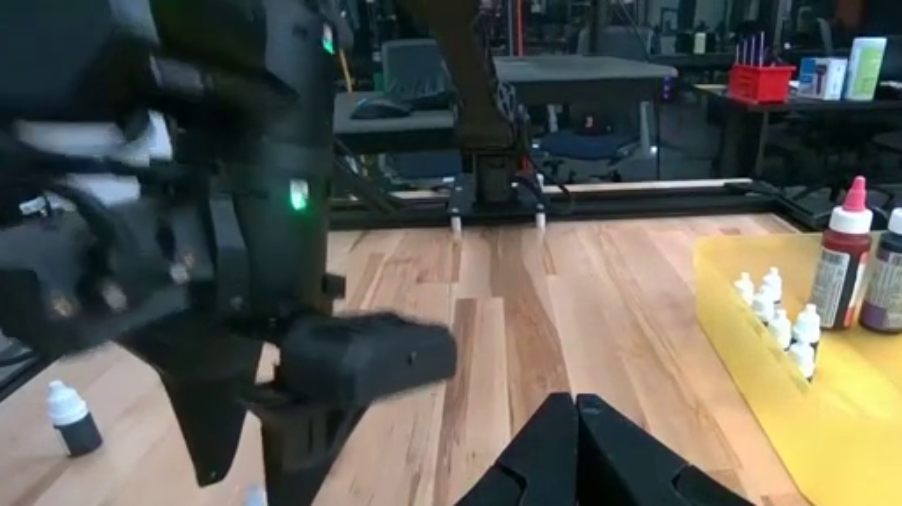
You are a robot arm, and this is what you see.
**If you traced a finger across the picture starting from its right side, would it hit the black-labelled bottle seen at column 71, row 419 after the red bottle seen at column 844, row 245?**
yes

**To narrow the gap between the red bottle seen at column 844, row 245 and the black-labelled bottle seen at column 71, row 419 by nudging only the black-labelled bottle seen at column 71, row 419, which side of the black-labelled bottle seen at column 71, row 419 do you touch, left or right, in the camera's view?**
left

